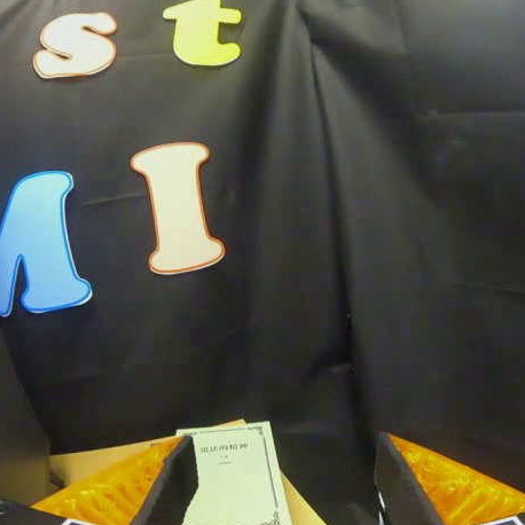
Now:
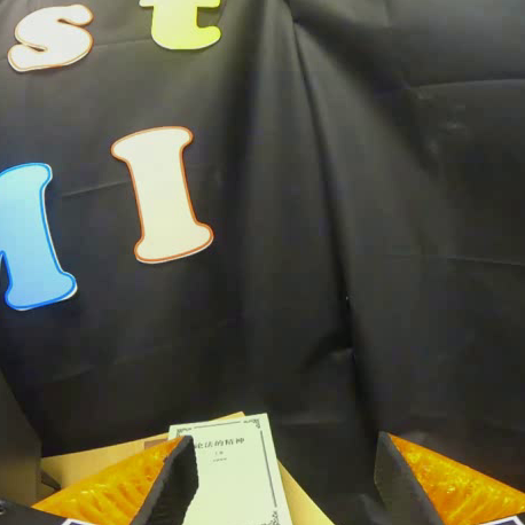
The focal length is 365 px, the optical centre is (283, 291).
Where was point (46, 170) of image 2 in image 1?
[67, 178]
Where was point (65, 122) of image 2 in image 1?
[87, 131]
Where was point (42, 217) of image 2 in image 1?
[62, 224]
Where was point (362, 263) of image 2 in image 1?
[365, 282]
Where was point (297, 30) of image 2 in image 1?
[314, 51]
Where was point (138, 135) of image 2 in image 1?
[157, 149]
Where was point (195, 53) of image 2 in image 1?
[215, 69]
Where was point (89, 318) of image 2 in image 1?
[101, 323]
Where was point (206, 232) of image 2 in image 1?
[218, 247]
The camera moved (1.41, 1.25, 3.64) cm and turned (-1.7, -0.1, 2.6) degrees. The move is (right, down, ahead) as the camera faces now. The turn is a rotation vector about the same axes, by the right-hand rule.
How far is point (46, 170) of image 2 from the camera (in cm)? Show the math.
In image 1: (67, 178)
Lens distortion: too large to triangulate
Estimated depth ≈ 54.6 cm
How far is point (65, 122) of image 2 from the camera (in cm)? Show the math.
In image 1: (87, 131)
Lens distortion: too large to triangulate
Estimated depth ≈ 55.3 cm
